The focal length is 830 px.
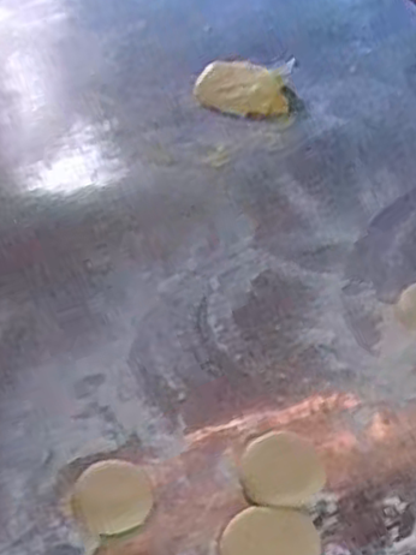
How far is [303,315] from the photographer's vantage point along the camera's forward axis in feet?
2.295

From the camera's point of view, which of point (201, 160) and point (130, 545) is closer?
point (130, 545)

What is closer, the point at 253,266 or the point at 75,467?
the point at 75,467

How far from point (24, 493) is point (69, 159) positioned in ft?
1.267

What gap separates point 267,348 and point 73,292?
7.64 inches

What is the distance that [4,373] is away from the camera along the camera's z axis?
0.698 m

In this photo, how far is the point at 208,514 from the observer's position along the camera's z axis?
1.883ft

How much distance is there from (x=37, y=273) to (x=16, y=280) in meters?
0.022

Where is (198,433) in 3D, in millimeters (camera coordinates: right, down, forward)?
(-7, 118, 626)

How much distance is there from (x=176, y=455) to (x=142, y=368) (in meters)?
0.090

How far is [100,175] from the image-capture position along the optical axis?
2.839 ft

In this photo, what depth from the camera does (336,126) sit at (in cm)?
87.1

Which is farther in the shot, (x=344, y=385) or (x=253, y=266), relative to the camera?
(x=253, y=266)

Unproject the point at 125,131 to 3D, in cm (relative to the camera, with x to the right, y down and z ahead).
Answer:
(-8.6, -15.4, 89.6)

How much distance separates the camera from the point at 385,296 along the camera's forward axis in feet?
2.303

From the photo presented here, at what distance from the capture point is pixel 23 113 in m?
0.949

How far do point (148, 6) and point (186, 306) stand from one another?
0.539 metres

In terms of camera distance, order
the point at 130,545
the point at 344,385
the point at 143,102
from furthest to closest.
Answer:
the point at 143,102 > the point at 344,385 > the point at 130,545

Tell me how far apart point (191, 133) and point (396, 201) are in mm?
234

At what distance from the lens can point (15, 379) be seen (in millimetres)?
687

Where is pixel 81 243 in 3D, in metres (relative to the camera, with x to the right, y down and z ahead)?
(-0.122, -0.033, 0.821)

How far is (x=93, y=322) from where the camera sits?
0.725 meters

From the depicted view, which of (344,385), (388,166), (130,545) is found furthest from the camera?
(388,166)
